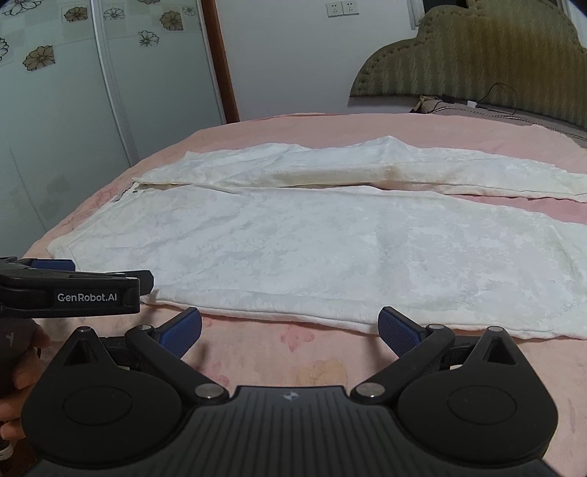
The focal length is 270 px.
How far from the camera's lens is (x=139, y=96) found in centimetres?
98.6

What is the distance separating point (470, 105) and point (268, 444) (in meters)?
1.49

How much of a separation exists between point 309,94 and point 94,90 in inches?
45.85

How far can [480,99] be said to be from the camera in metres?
1.03

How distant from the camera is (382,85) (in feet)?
4.01

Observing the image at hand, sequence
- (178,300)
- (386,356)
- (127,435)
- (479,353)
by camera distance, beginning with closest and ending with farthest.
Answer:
1. (127,435)
2. (479,353)
3. (386,356)
4. (178,300)

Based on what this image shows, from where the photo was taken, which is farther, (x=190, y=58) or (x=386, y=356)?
(x=190, y=58)

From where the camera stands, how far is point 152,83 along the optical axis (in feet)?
3.40

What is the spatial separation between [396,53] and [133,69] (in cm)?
131.3

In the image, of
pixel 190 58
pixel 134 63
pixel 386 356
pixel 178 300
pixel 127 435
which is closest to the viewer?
pixel 127 435

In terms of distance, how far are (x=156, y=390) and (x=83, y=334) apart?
4.6 centimetres

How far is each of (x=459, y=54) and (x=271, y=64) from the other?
1095 mm

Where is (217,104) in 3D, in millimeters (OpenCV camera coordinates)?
(-482, -908, 1538)

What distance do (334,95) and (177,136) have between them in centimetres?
90.1

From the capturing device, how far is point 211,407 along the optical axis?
4.9 centimetres

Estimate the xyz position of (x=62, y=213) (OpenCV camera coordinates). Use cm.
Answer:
(-84.5, -12.1, 73.6)

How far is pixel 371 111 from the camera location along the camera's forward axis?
1.35m

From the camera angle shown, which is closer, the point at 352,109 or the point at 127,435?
the point at 127,435

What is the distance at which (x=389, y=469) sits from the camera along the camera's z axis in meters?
0.03

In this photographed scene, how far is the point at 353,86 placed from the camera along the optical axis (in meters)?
1.29

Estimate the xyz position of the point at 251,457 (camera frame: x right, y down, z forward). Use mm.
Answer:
(-7, 36, 36)

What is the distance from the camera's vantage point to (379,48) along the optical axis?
1.13 m

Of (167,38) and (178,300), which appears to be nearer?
(178,300)
